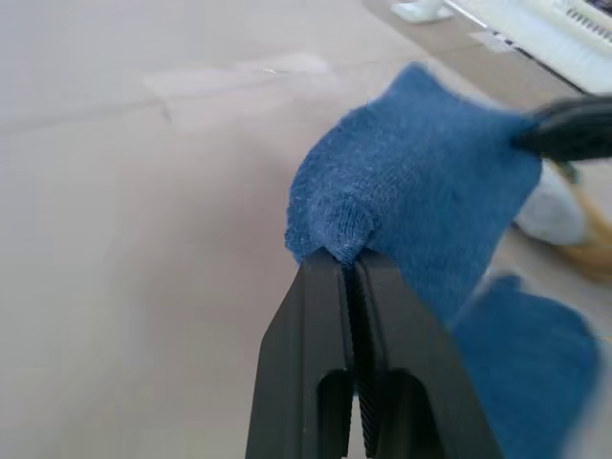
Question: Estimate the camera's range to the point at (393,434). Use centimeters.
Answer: 6.4 centimeters

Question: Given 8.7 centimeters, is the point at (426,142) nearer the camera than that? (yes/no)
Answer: no

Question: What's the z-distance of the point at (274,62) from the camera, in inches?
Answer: 13.6 inches

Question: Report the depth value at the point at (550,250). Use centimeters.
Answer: 28.2 centimeters

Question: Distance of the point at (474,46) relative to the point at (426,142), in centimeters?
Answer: 53.7 centimeters

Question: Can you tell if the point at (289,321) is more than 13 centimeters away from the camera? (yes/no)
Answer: no

